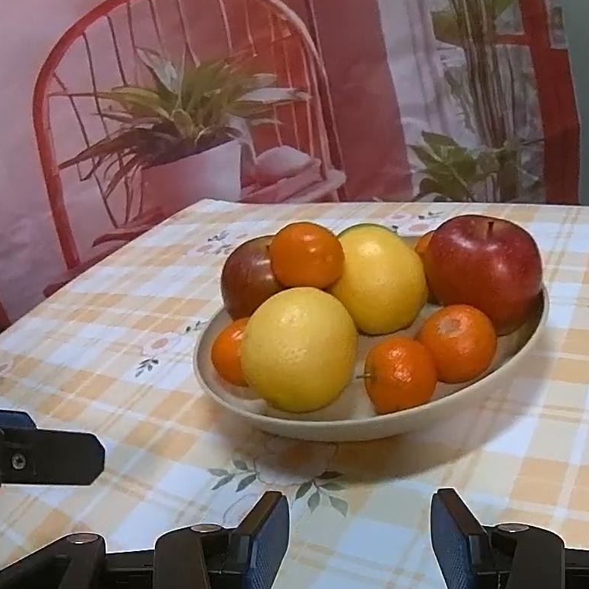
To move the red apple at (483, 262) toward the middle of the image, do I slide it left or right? left
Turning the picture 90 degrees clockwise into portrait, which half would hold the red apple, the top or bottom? bottom
